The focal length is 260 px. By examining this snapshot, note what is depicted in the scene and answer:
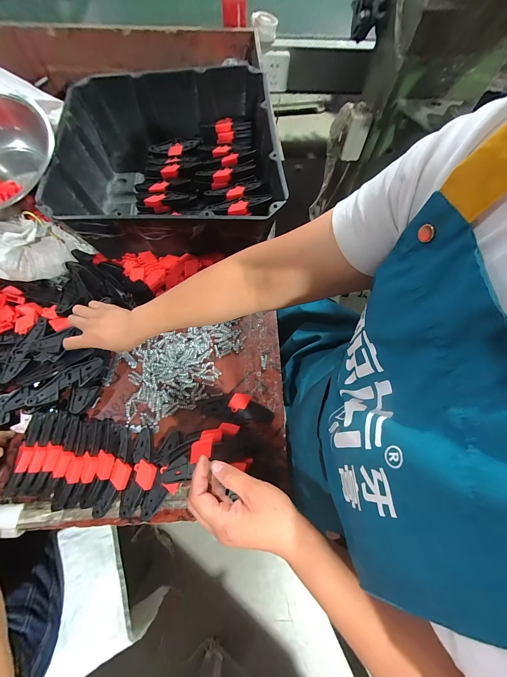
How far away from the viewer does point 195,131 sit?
2.356 ft

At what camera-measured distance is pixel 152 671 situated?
2.771ft

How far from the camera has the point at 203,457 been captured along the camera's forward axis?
28.6 centimetres

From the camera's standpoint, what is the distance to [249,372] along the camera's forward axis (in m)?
0.488

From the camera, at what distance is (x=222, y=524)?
0.791ft

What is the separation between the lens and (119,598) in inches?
21.38

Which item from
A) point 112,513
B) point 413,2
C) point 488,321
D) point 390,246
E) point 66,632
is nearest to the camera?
point 488,321

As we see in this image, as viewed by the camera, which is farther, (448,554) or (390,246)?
(390,246)

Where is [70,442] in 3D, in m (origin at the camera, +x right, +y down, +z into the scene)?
(-0.294, 0.168, 0.410)

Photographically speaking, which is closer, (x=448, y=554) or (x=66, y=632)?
(x=448, y=554)

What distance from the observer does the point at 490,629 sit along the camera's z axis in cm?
11.4

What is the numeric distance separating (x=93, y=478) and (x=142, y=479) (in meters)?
0.075

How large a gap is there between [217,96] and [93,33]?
0.457 metres

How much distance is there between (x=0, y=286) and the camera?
53.0 cm

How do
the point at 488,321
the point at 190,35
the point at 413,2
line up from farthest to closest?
the point at 190,35
the point at 413,2
the point at 488,321

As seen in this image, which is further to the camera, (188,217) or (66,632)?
(66,632)

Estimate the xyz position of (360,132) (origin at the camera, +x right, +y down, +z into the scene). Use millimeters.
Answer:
(257, -495, 620)

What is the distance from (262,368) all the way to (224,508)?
0.266 m

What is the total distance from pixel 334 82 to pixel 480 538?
114.5cm

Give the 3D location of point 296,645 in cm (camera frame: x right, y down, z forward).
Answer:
(14.6, 104.5, 86.5)

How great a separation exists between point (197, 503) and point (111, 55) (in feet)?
3.997

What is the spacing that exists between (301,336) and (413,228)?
0.313 meters

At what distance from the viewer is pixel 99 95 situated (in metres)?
0.637
